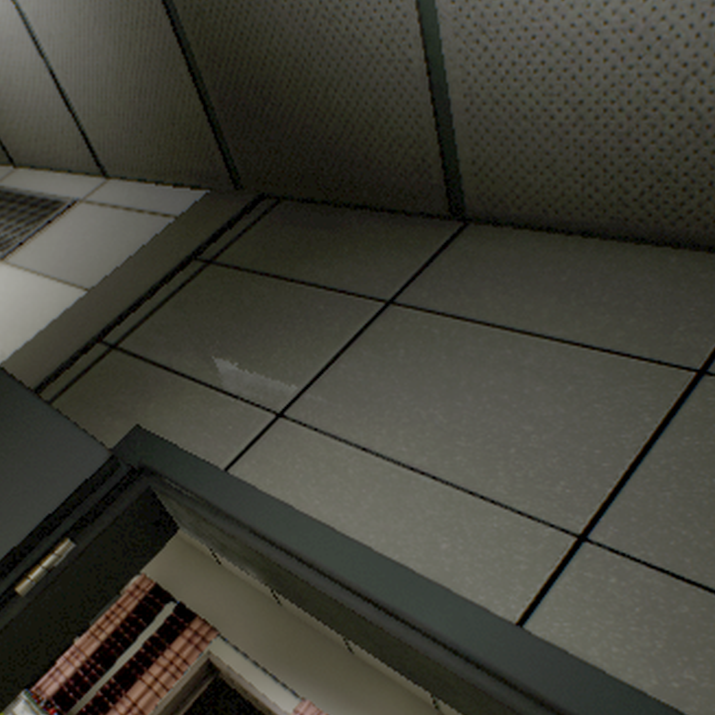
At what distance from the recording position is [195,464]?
5.72 ft

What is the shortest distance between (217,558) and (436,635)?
692 centimetres

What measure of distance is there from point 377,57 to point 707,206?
36.6 inches

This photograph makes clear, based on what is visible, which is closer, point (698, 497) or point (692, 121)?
point (698, 497)

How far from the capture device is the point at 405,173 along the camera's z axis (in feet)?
7.60

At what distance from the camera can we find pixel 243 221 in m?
2.75

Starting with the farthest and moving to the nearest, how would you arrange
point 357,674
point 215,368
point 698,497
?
point 357,674 > point 215,368 > point 698,497

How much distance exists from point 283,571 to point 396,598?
288 mm

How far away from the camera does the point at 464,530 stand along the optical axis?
144 centimetres

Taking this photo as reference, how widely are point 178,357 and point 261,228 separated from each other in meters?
0.70

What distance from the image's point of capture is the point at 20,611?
152 cm

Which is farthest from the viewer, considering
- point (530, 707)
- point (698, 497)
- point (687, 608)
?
point (698, 497)

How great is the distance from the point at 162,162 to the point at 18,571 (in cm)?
204

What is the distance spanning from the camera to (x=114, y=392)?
6.96ft

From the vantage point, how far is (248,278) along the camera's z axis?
2.42m

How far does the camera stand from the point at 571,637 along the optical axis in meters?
1.22

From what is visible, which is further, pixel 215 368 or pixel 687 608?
pixel 215 368

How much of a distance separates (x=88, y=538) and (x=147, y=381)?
601 mm

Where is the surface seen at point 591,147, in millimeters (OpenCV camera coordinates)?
(537, -480, 1914)

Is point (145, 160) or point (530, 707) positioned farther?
point (145, 160)

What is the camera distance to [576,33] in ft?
5.83

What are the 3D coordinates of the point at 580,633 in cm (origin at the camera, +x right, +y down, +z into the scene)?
(38, 48, 122)

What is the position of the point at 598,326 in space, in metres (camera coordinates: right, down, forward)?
(0.55, -0.05, 1.81)
